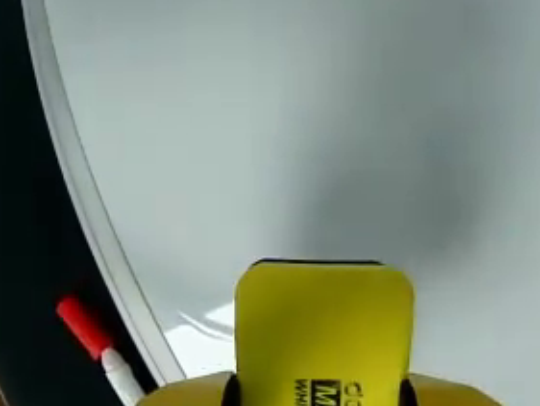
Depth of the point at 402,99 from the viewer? Approx. 0.198 meters
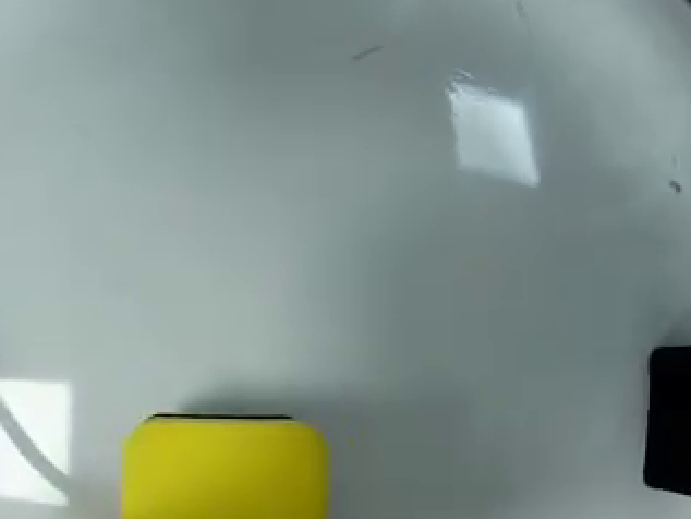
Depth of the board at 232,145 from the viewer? Approx. 0.161 meters
